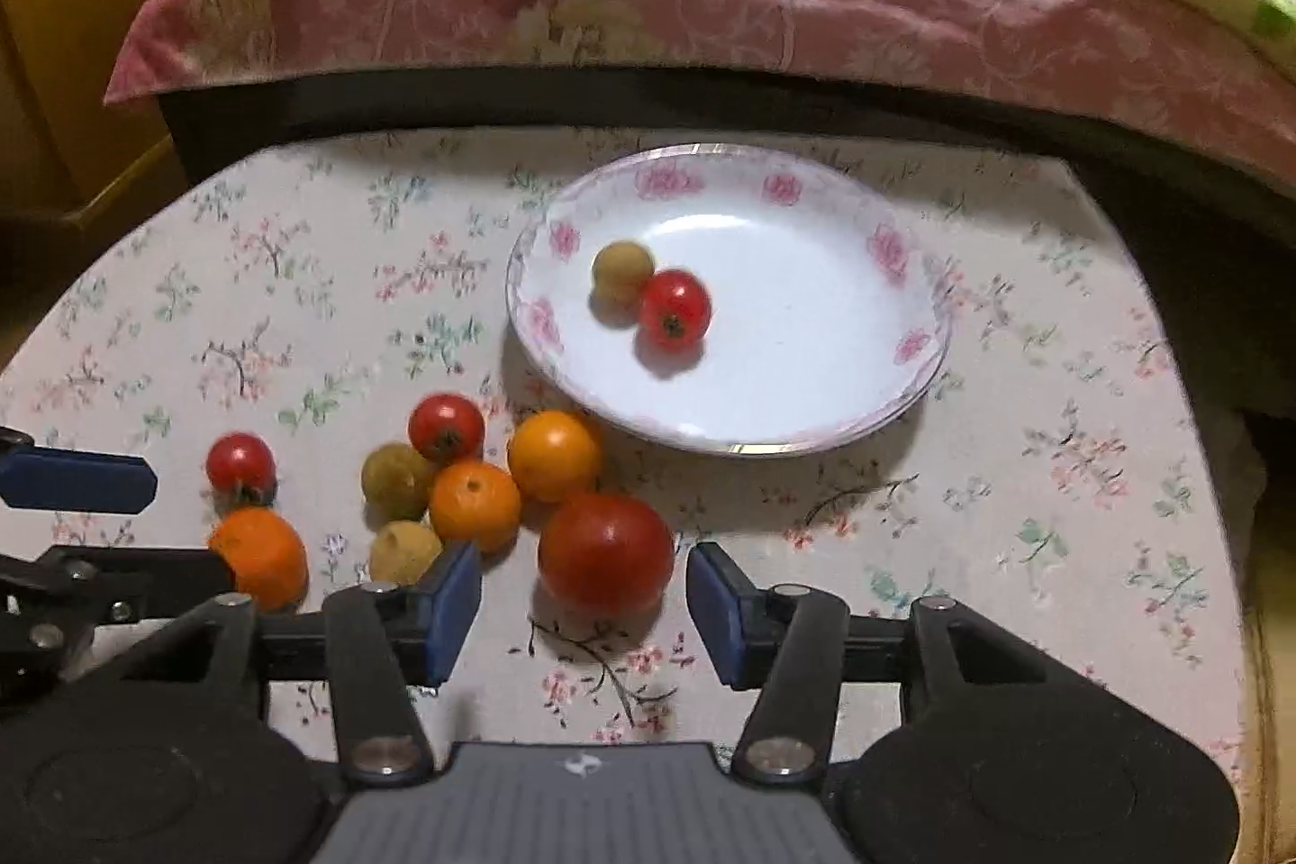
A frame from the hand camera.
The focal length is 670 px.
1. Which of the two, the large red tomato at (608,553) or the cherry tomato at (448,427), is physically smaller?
cherry tomato
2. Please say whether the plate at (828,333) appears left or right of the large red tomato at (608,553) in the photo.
right
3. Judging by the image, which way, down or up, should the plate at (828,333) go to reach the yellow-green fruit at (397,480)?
down
